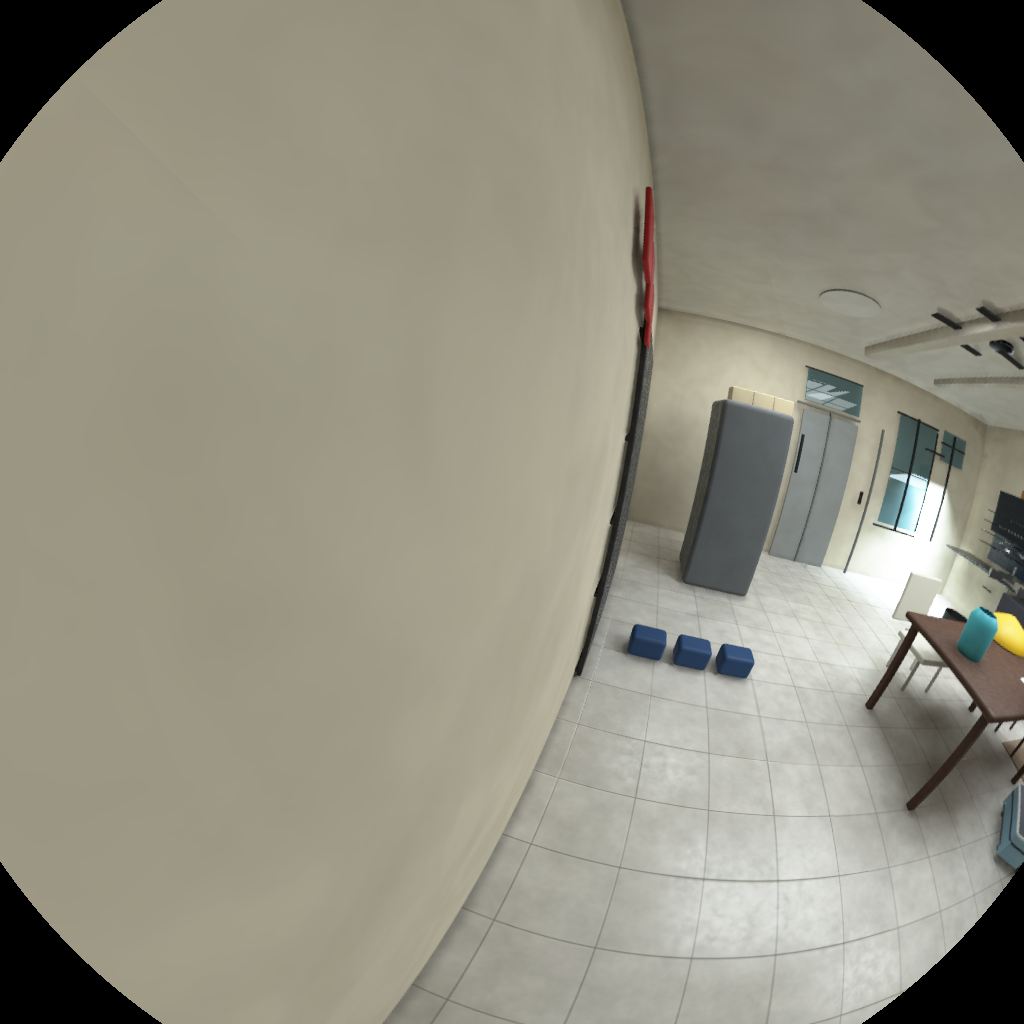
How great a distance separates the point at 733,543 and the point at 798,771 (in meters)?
2.127

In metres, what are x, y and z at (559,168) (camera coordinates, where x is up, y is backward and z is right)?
(0.343, -0.259, 0.047)

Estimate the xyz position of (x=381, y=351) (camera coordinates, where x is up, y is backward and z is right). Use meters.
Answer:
(0.068, -0.143, -0.056)

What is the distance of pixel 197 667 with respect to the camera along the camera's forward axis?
8.4cm

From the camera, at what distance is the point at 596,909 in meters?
0.740

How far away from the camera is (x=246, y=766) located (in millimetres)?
101

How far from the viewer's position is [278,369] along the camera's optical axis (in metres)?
0.099

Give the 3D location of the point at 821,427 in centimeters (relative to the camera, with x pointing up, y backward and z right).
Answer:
(107.5, -352.6, 393.8)

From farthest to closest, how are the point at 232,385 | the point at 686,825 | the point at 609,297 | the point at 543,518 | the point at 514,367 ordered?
the point at 686,825 > the point at 609,297 > the point at 543,518 > the point at 514,367 > the point at 232,385

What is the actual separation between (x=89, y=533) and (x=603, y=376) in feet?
2.519

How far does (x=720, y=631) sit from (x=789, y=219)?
293.6 centimetres

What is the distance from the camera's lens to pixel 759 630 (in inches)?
99.30

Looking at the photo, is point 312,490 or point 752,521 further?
point 752,521

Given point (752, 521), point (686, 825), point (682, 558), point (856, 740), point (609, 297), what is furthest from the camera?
point (682, 558)

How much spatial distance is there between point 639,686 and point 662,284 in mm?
3694

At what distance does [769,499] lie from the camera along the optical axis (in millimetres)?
2750

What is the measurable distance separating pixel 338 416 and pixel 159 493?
0.075 meters

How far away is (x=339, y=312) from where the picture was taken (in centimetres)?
11.5

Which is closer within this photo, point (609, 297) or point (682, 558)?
point (609, 297)

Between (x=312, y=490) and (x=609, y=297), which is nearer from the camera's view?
(x=312, y=490)

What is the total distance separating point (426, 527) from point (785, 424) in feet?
11.208

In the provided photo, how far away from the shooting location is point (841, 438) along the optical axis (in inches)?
135.20

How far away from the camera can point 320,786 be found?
5.74 inches
